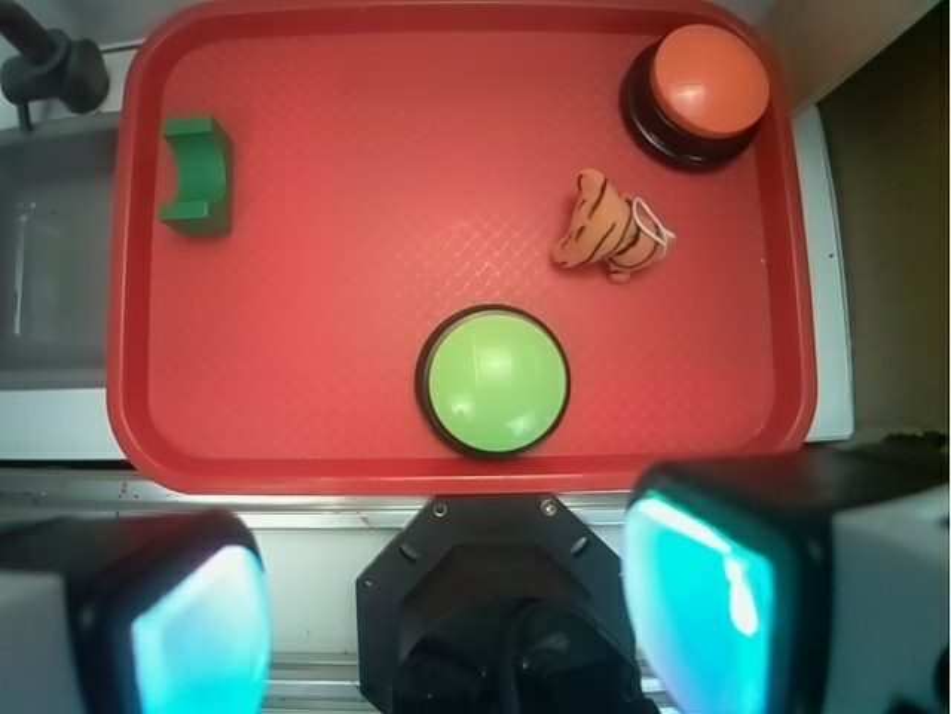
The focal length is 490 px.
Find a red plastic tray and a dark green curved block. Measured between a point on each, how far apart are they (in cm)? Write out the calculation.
Red plastic tray: at (149, 432), depth ≈ 27.8 cm
Dark green curved block: at (199, 176), depth ≈ 28.2 cm
Difference in the image plane ≈ 15.3 cm
Depth difference = 28.2 − 27.8 = 0.4 cm
Distance = √(difference in the image plane² + depth difference²) = √(15.3² + 0.4²) = 15.3 cm
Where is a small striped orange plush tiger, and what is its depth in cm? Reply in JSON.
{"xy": [609, 228], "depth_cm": 25.2}
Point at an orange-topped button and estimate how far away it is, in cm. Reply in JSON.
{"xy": [712, 82], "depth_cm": 26.9}
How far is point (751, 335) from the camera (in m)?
0.291
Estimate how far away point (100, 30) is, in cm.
29.2
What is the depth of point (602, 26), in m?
0.296
